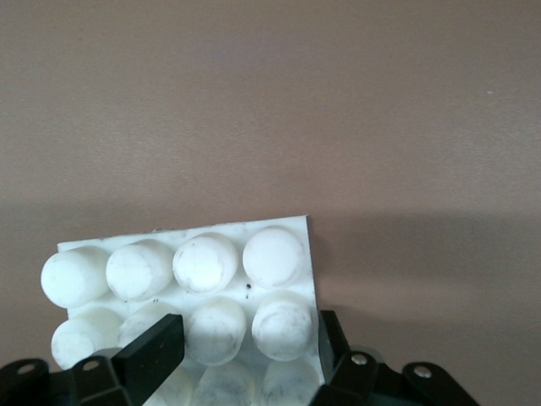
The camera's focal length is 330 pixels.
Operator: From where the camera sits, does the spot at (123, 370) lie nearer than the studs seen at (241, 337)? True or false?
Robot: True.
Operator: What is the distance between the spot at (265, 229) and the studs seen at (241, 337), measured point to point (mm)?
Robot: 49
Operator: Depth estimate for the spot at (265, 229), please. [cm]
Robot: 14.2
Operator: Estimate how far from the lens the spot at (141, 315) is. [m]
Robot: 0.147
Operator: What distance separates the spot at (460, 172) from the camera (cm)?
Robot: 15.3
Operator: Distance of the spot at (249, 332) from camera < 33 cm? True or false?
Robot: True.
